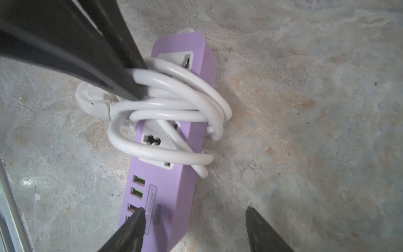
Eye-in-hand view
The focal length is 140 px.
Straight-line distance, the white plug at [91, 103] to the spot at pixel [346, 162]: 0.25 m.
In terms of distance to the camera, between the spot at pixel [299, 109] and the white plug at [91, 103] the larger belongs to the spot at pixel [299, 109].
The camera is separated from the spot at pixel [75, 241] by 0.15 m.
